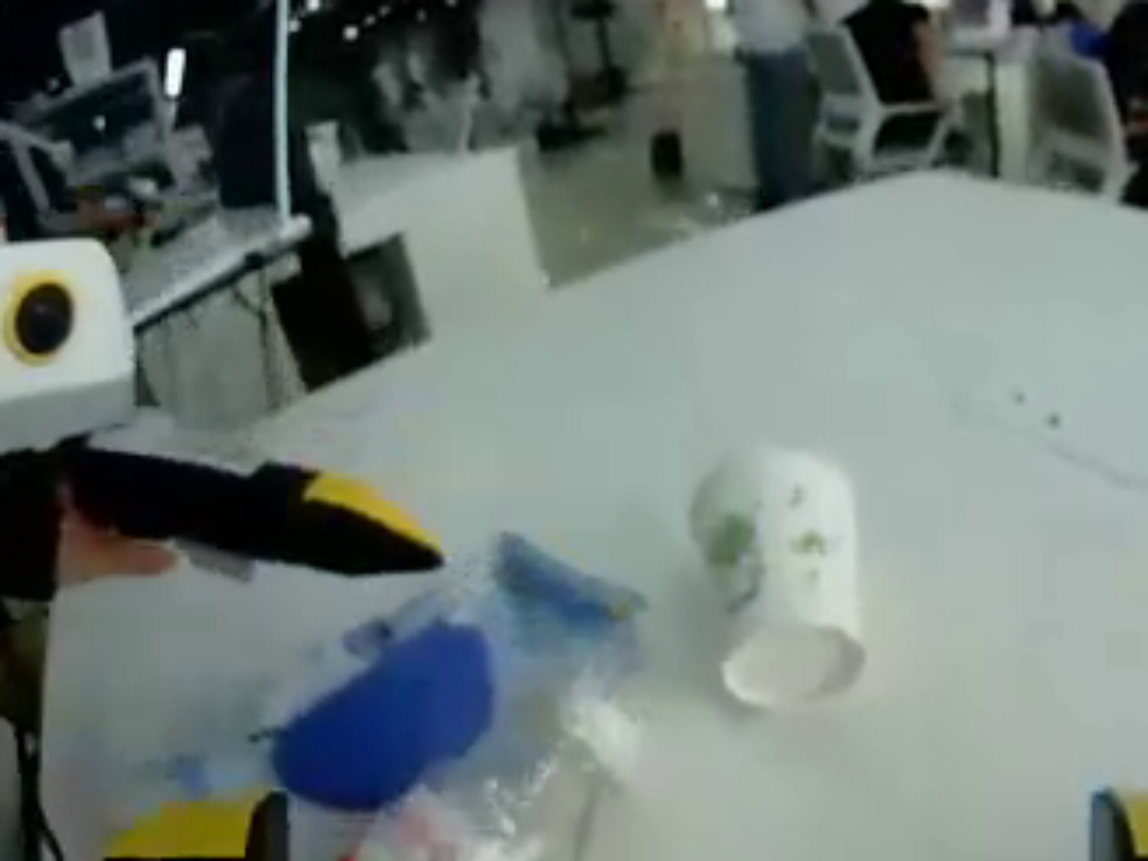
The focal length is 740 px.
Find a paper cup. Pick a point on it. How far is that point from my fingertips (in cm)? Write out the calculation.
Where the fingertips would meet: pixel (742, 782), depth ≈ 12.8 cm
Paper cup: pixel (778, 544), depth ≈ 26.7 cm
Forward = object depth - fingertip depth = 26.7 - 12.8 = 13.9 cm
Right of the fingertips ≈ 2.4 cm
Down from the fingertips ≈ -3.2 cm
Straight-line distance = √(forward² + right² + down²) = √(13.9² + 2.4² + (-3.2)²) = 14.5 cm
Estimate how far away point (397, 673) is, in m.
0.301
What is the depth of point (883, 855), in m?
0.215
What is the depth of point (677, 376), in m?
0.529
